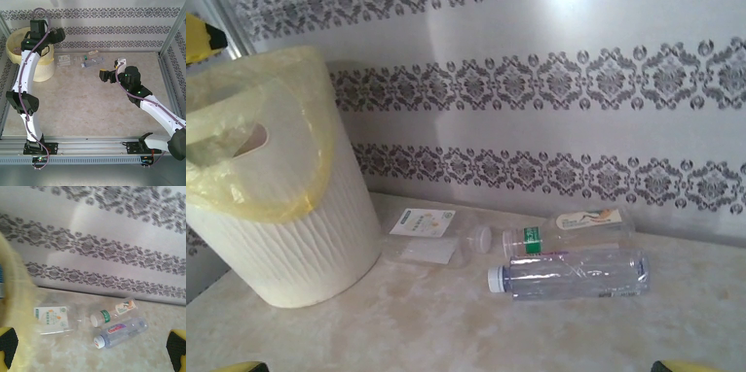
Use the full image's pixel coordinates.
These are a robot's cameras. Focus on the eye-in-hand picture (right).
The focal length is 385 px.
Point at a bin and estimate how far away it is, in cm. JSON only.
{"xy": [272, 222], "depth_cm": 45.1}
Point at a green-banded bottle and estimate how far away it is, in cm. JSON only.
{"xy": [566, 232], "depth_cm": 47.5}
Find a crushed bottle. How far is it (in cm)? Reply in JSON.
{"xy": [424, 237], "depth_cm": 54.0}
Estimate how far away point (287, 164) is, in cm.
42.6
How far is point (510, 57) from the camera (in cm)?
47.5
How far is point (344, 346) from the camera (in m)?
0.49
